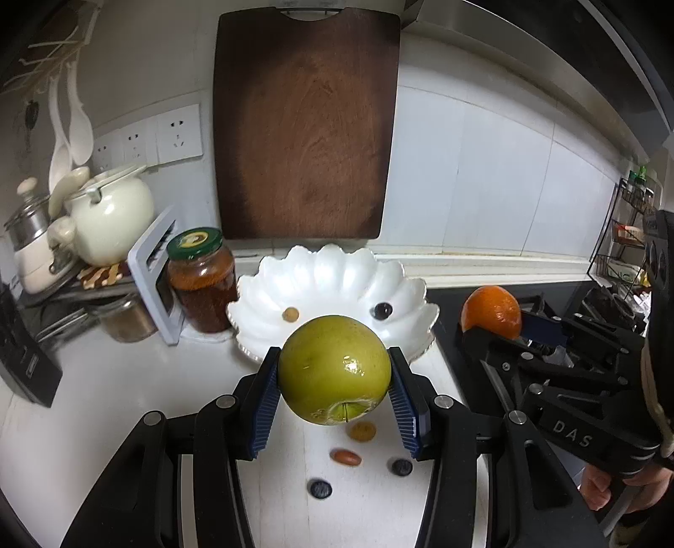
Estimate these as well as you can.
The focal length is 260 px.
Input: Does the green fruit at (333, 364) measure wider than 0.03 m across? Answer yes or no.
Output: Yes
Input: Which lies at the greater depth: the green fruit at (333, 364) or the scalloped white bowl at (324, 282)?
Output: The scalloped white bowl
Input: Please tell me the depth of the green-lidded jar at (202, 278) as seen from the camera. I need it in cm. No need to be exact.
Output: 31 cm
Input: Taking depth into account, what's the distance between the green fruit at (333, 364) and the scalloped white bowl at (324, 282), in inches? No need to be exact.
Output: 15 in
